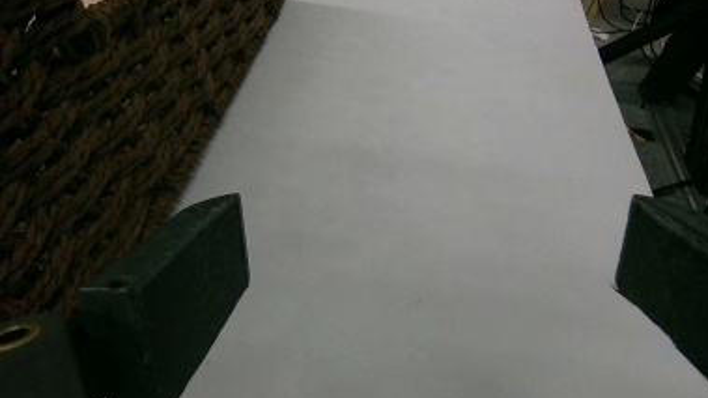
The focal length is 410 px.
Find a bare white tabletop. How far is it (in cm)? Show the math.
Location: (430, 146)
Endpoints: (191, 183), (647, 183)
Span in the image = 647 - 191 = 456 px
Actual span ≈ 22.4 cm
Depth = focal length × actual span / span in the image = 410 × 22.4 / 456 = 20.1 cm
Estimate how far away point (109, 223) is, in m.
0.14
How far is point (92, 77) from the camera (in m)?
0.12
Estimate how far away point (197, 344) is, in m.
0.07
